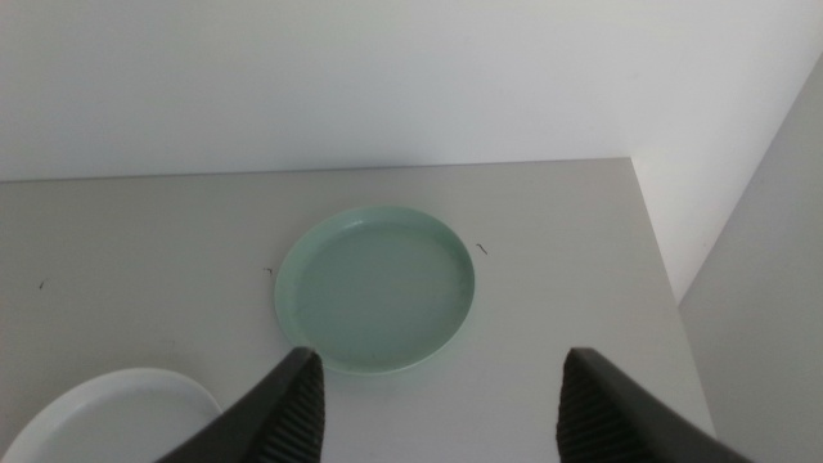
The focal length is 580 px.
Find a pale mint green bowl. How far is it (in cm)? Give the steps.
Position in the image: (374, 290)
Opposite edges: (274, 290), (473, 290)
Size in pixels = 473 - 274 = 199 px
Physical size: about 18.4 cm
Distance from the camera = focal length * physical size / size in pixels = 580 * 18.4 / 199 = 53.6 cm
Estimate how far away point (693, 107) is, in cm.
58.6
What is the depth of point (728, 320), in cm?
75.3
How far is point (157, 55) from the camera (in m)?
0.548
